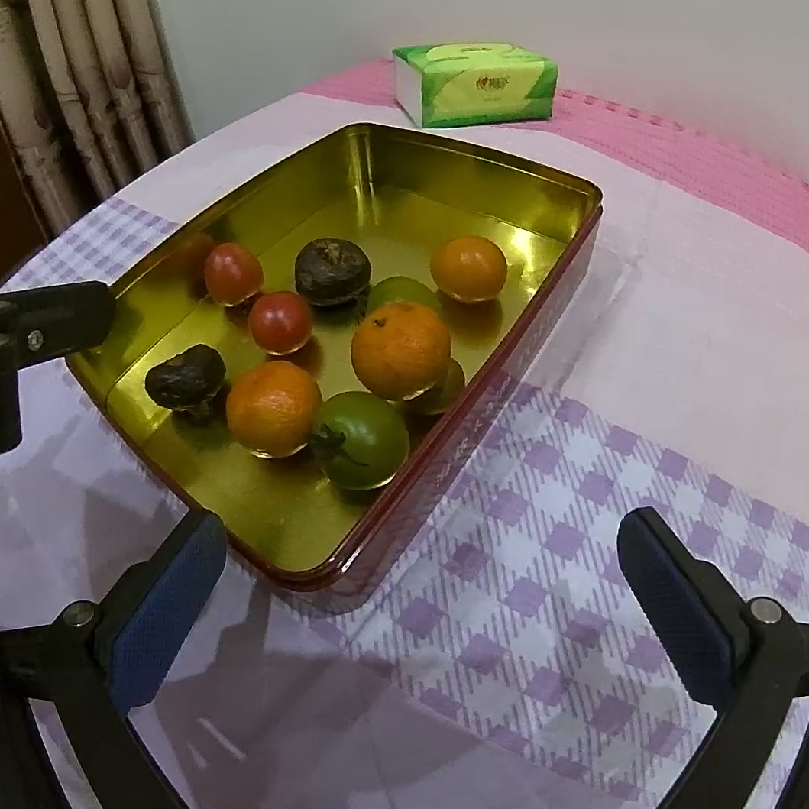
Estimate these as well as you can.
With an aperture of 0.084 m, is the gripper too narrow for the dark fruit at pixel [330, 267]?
No

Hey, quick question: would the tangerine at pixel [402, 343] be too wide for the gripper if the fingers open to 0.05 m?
No

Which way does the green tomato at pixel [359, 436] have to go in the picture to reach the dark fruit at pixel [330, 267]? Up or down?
up

